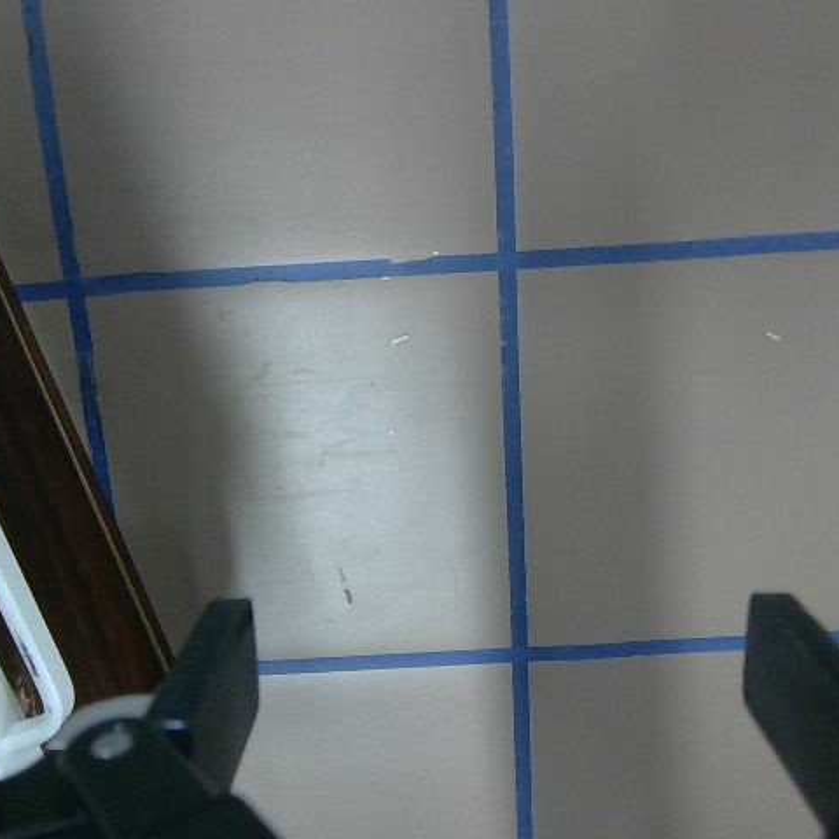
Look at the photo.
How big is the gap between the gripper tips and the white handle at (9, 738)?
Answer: ~26.1 cm
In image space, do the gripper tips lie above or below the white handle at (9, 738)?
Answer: above
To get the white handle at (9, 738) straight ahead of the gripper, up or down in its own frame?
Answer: down
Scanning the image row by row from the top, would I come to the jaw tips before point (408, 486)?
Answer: no
